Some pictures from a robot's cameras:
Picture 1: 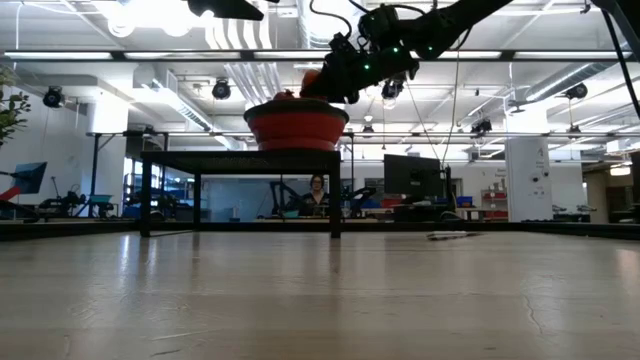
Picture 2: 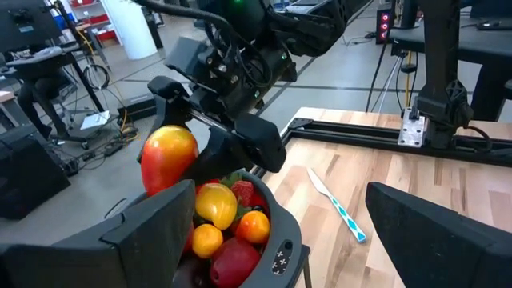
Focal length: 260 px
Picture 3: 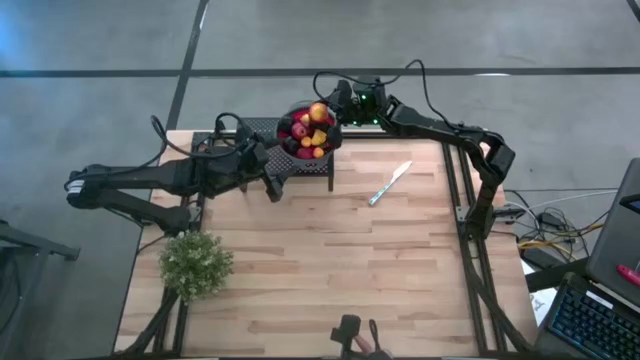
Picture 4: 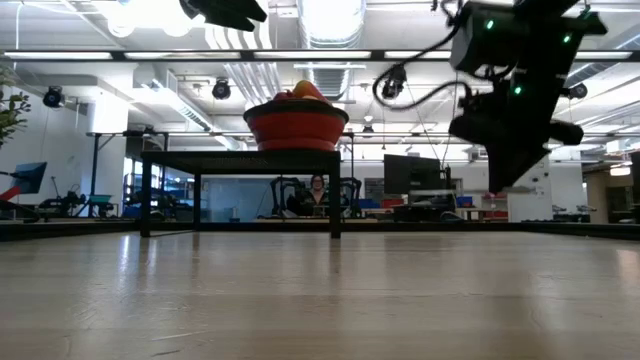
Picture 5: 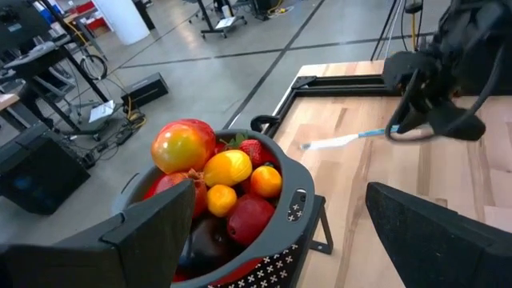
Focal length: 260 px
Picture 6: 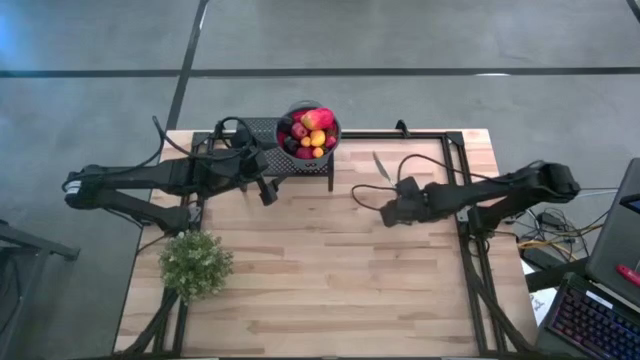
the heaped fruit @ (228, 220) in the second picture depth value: 10 inches
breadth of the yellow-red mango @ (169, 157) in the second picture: 2 inches
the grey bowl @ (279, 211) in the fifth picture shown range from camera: 9 inches
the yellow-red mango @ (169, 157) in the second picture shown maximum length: 3 inches
